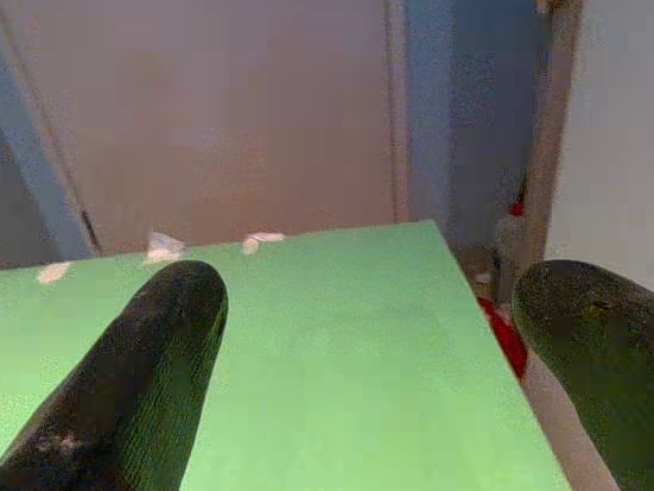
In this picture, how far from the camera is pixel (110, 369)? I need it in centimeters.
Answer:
6.6 cm
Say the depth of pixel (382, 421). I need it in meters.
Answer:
0.355 m
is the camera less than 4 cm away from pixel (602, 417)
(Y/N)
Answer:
N
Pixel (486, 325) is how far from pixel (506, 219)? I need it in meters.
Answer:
0.660 m
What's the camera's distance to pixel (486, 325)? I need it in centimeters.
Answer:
43.2 cm
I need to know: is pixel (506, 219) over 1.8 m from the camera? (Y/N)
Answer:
N
